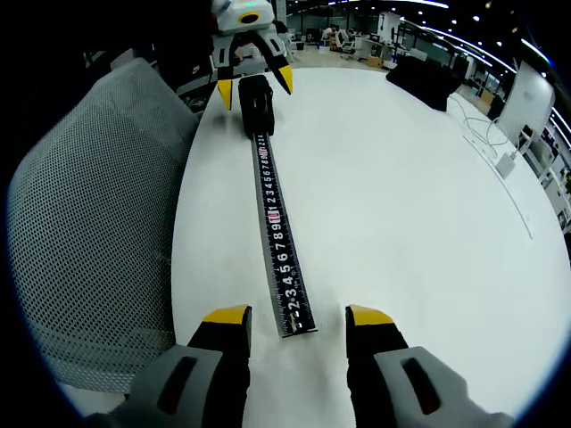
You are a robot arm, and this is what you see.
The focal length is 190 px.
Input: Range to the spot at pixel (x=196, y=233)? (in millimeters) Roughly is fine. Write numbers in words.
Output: One hundred eighty millimetres.
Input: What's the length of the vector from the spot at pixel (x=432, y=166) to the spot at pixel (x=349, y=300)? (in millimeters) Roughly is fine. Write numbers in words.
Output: Two hundred thirty-four millimetres.
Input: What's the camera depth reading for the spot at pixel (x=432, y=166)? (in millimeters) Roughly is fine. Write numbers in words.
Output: Two hundred twenty-two millimetres.
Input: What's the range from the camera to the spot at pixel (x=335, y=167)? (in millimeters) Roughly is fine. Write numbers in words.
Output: Two hundred nineteen millimetres.
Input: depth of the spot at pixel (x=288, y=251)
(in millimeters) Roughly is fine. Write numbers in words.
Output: One hundred fifty-seven millimetres.
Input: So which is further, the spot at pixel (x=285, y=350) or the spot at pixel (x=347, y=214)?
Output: The spot at pixel (x=347, y=214).
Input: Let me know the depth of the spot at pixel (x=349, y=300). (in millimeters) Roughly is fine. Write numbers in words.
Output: One hundred forty-two millimetres.
